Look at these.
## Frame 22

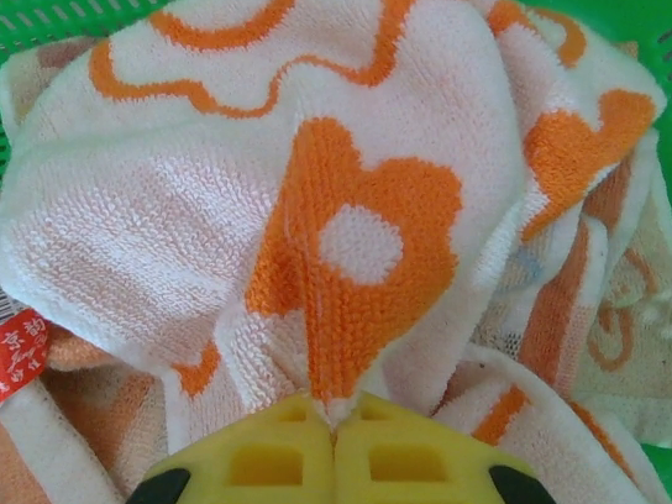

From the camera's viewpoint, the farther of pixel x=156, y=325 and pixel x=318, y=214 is pixel x=156, y=325.
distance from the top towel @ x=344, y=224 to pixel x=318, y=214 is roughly 0.5 cm
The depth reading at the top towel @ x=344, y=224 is 8.4 cm.
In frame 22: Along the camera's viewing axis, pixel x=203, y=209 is 9.6 cm out.
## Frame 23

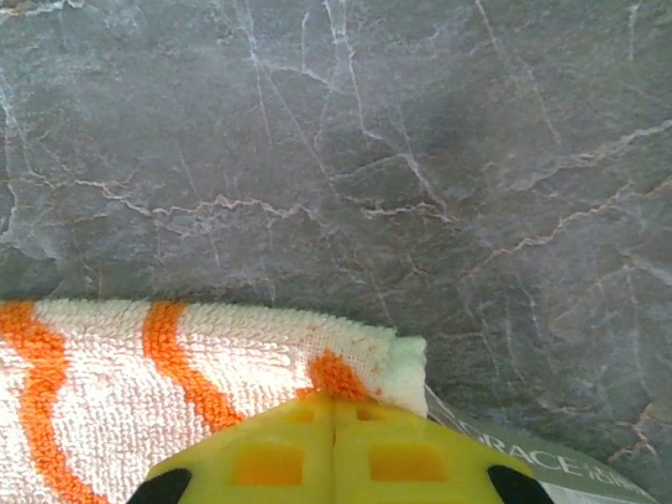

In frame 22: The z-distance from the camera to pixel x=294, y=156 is 8.9 cm.
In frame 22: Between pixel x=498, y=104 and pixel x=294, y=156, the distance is 4.3 cm.
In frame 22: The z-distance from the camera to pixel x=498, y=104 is 9.5 cm.
